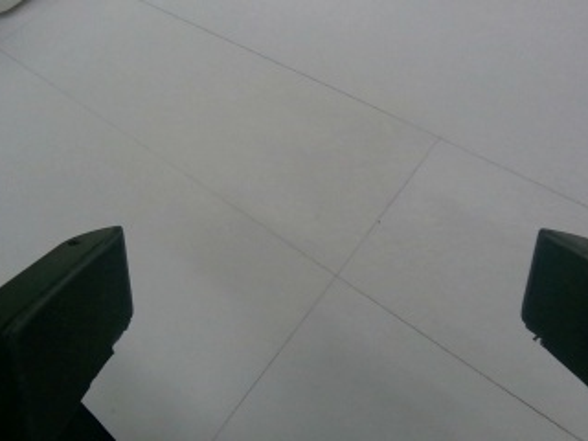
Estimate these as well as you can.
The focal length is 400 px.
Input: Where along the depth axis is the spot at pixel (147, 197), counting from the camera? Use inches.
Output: 8.4 inches
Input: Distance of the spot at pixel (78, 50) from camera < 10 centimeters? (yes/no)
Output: No
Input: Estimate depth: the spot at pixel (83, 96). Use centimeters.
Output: 25.4 centimeters
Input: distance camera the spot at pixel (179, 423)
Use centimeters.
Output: 16.1 centimeters
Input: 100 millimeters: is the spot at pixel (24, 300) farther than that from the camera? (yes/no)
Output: No
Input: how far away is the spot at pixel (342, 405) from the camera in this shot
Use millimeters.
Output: 157 millimeters
